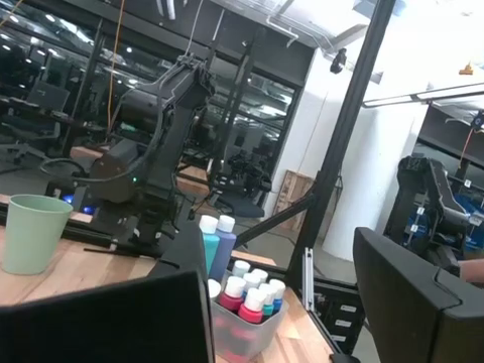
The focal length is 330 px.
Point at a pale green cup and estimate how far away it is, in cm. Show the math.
Location: (31, 242)
Opposite edges: (31, 274), (42, 196)
Apparent span = sqrt((42 - 31)^2 + (274 - 196)^2) = 79 px
Actual span ≈ 12.2 cm
Depth = focal length * actual span / apparent span = 330 * 12.2 / 79 = 51.0 cm
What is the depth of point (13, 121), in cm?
348.7
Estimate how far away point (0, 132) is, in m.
3.458
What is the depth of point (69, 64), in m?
3.559
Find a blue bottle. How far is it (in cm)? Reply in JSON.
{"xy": [224, 243], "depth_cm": 54.7}
